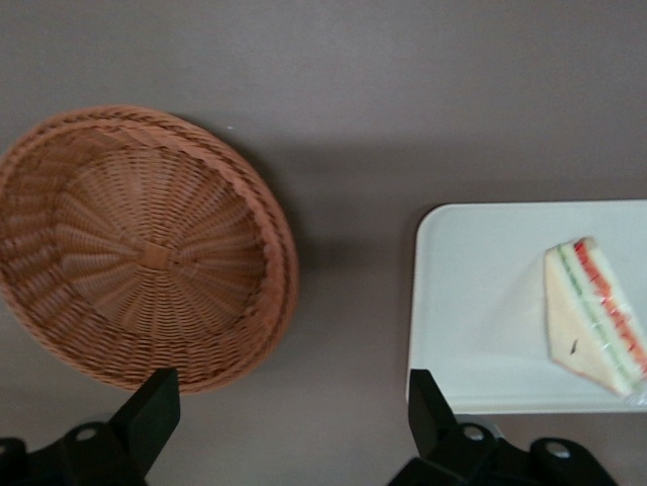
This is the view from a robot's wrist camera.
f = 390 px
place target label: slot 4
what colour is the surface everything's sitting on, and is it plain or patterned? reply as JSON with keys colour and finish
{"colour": "grey", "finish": "plain"}
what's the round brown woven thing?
a wicker basket
Which is at less depth: the spot at pixel (277, 95) or the tray at (475, 304)?
It looks like the spot at pixel (277, 95) is nearer.
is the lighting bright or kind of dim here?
kind of dim
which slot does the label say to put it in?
The label says slot 4.
